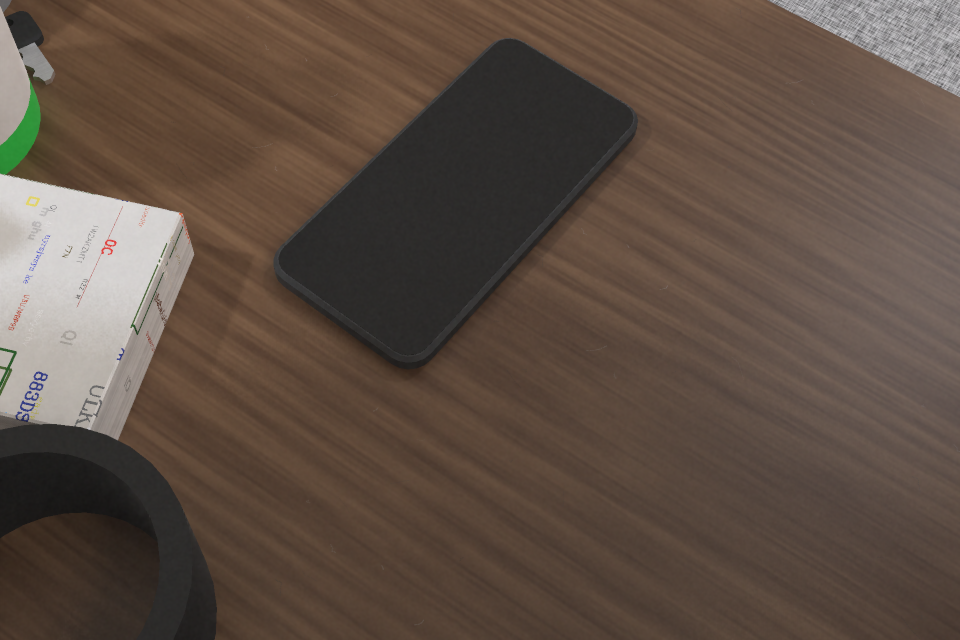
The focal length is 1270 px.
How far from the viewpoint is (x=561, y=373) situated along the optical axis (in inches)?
17.52

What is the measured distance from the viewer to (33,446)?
1.220ft

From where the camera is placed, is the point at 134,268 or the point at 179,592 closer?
the point at 179,592

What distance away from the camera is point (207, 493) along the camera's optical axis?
41.8 centimetres

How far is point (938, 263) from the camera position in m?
0.47

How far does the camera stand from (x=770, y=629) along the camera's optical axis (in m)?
0.40

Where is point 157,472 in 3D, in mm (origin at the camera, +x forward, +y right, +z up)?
(369, -94, -44)

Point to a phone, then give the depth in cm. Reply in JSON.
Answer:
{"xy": [455, 202], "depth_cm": 46.9}

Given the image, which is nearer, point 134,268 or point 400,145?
point 134,268

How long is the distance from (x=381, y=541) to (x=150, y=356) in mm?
105

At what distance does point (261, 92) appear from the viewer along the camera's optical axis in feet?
1.65

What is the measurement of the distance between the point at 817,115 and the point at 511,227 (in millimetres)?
138

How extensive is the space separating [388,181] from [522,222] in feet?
0.17

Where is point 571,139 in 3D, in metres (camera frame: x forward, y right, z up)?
(0.486, 0.035, 0.069)

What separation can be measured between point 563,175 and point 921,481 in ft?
0.55

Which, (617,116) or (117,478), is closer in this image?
(117,478)

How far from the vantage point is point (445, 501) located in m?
0.42

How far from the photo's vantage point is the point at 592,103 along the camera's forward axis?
0.49 meters
